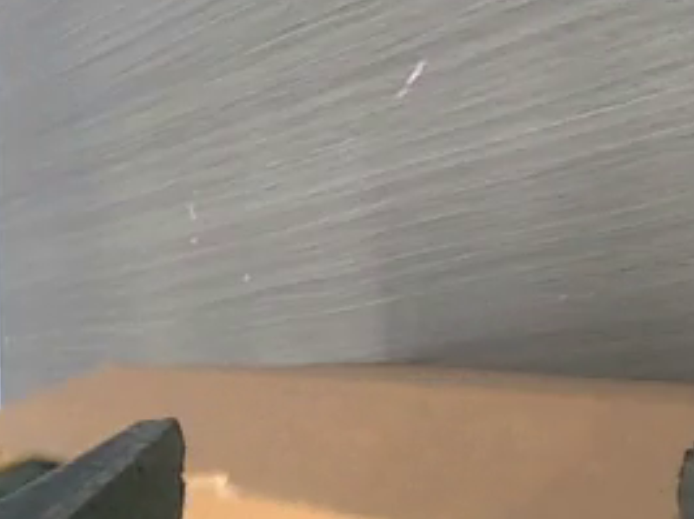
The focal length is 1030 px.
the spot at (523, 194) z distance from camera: 48.0 cm
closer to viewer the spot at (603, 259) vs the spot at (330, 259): the spot at (603, 259)
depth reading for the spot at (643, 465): 22.2 cm
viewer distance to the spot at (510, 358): 47.8 cm
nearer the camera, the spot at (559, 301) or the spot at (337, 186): the spot at (559, 301)
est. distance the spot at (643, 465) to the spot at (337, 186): 36.1 cm
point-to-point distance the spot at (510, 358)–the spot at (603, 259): 6.7 cm
